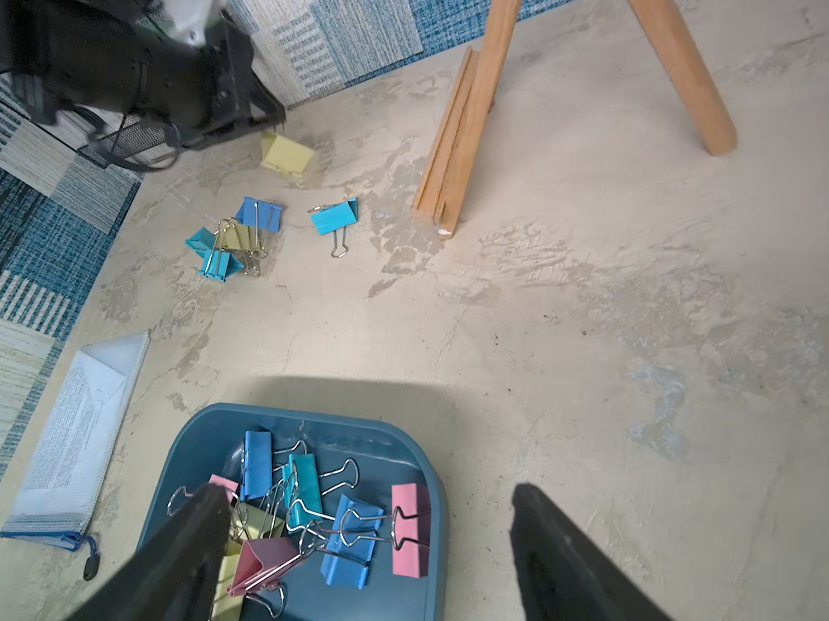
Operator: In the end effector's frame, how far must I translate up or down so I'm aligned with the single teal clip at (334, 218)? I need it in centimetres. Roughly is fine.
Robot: The gripper should go 3 centimetres down.
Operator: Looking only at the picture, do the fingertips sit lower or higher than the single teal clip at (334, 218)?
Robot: The fingertips are lower in the picture.
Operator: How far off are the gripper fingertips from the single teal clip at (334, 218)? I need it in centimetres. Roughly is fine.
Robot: 37 centimetres.
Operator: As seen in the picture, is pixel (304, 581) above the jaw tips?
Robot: No.
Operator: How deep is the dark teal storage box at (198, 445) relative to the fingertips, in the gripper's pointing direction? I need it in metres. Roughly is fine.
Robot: Estimated 0.19 metres.
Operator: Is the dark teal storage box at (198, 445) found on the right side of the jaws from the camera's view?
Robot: No.
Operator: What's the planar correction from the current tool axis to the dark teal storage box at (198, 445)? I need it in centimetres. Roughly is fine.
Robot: Go 16 centimetres left and 18 centimetres down.
